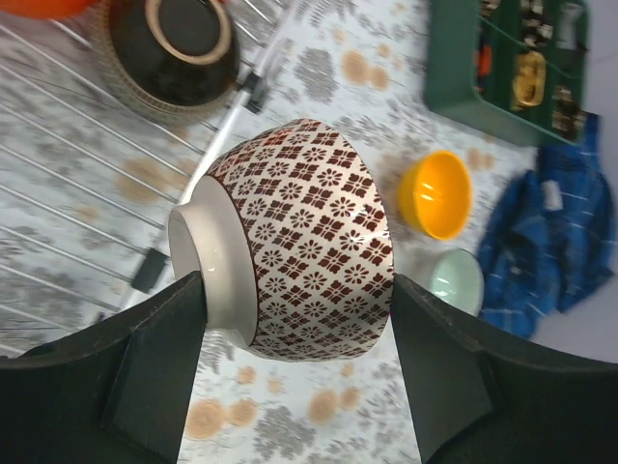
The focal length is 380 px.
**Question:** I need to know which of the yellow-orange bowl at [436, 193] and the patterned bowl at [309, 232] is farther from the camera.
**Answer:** That would be the yellow-orange bowl.

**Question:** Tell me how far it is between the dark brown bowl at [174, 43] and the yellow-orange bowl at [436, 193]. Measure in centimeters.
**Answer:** 38.4 cm

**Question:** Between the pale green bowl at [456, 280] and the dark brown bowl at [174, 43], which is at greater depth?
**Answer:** I think the pale green bowl.

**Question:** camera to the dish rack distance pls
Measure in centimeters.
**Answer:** Roughly 30.3 cm from the viewpoint.

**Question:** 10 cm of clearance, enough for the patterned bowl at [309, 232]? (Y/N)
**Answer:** Y

